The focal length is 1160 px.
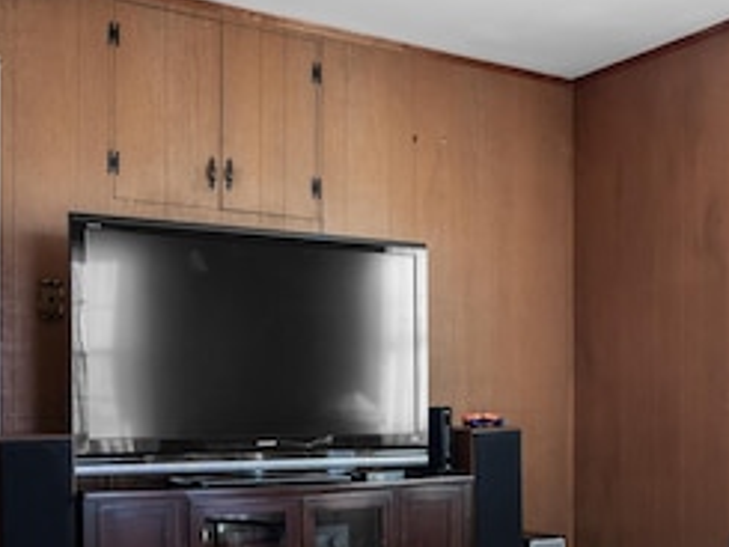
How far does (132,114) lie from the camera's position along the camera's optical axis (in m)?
4.39

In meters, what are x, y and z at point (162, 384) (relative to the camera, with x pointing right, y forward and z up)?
(-0.67, 4.00, -0.38)

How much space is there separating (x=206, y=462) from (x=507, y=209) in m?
1.86

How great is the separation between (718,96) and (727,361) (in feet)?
3.43

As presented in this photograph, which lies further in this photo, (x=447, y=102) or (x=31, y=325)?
(x=447, y=102)

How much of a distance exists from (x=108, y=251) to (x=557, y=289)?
2126 mm

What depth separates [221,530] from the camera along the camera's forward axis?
3871 millimetres

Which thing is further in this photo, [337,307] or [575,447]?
[575,447]

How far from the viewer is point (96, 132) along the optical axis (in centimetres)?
433

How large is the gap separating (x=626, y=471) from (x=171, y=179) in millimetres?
2208

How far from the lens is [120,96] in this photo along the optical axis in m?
4.38

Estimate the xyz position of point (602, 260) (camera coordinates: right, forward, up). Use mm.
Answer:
(1059, 5109, 61)

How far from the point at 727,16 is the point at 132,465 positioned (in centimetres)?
276

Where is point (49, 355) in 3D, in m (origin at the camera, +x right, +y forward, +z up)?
(-1.06, 4.13, -0.29)

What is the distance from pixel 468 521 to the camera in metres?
4.31

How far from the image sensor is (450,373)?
494 cm

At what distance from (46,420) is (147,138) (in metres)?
1.08

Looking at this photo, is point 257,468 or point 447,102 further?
point 447,102

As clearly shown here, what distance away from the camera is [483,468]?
173 inches

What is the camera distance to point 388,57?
4.93 meters

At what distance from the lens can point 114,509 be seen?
373 cm
